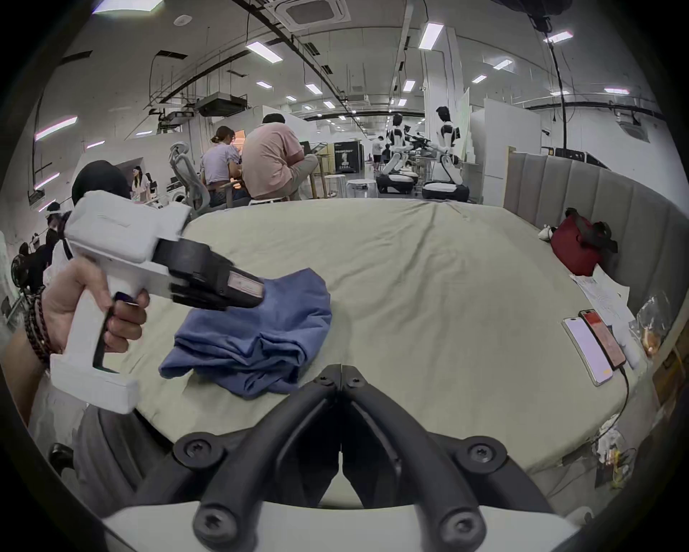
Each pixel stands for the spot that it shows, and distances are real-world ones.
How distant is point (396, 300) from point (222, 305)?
258 millimetres

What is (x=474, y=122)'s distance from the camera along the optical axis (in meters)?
2.240

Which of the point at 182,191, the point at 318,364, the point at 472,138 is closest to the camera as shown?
the point at 318,364

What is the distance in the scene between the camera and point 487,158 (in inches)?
83.29

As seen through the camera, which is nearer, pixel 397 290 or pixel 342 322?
pixel 342 322

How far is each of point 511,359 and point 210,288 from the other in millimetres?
373

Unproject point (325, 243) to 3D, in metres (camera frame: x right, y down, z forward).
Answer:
(-0.050, -0.087, 0.537)

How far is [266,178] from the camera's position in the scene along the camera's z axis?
4.313ft

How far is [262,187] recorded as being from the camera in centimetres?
136.0

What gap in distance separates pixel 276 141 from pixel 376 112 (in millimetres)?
6567

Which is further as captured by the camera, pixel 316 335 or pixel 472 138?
pixel 472 138

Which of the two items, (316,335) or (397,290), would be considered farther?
(397,290)

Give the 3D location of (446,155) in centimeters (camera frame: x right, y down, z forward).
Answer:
(142.6, -168.7, 229.9)

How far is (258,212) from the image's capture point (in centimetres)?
93.0

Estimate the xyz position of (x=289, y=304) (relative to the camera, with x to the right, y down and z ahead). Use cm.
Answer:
(-7.3, 3.7, 26.2)

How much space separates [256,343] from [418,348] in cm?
20.3

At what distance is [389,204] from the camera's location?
88.3cm

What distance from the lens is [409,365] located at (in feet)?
0.742

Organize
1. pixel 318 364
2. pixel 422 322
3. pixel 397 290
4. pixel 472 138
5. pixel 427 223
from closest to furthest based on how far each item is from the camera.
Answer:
pixel 318 364 → pixel 422 322 → pixel 397 290 → pixel 427 223 → pixel 472 138

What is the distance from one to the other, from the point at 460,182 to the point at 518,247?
264.8 cm

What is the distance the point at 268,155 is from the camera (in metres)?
1.254

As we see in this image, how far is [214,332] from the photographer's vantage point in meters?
0.211

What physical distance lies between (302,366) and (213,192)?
194.1cm
